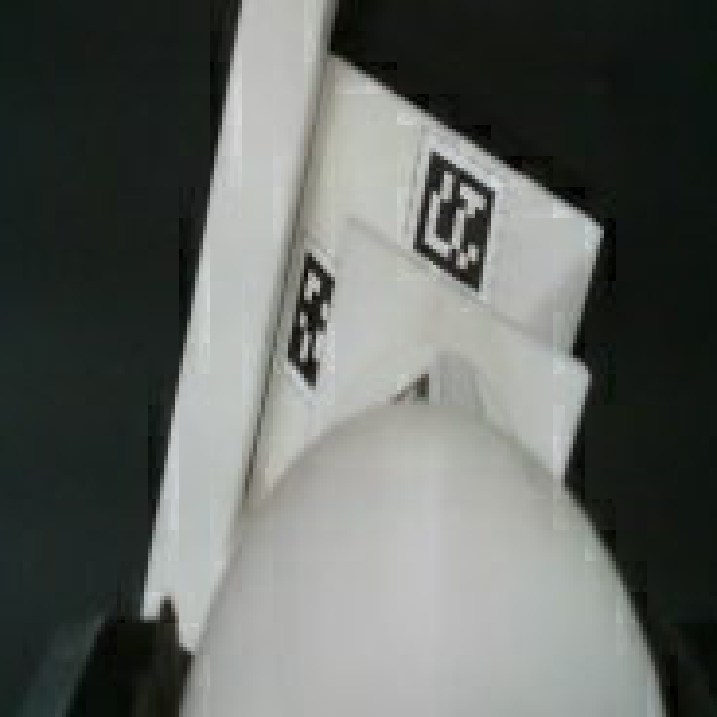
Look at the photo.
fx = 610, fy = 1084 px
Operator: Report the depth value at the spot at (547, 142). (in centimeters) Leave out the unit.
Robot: 19
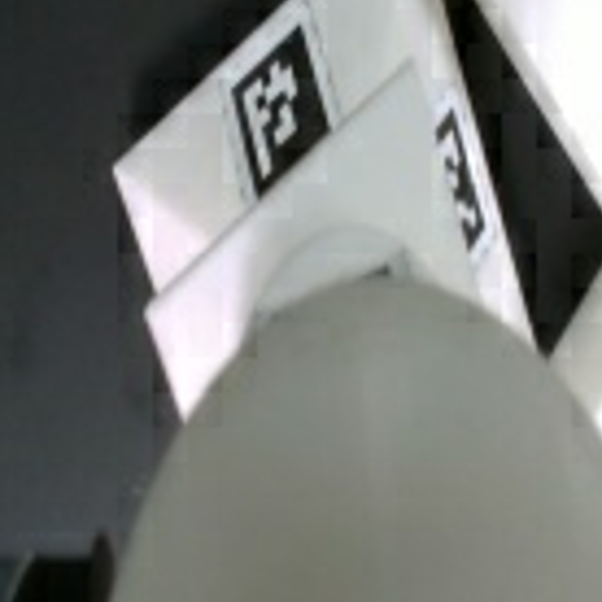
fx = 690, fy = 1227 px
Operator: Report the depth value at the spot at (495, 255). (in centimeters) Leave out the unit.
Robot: 15
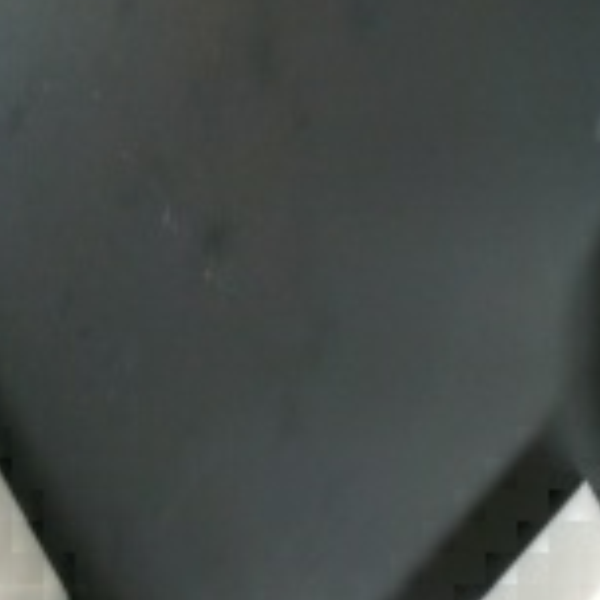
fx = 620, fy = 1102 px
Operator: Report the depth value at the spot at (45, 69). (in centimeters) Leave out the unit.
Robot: 19
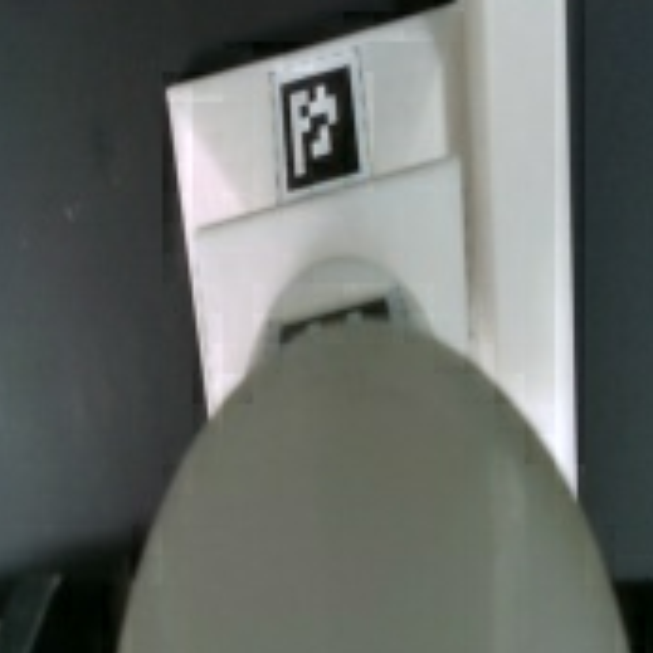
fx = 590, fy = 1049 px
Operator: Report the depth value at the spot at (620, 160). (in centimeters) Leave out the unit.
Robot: 19
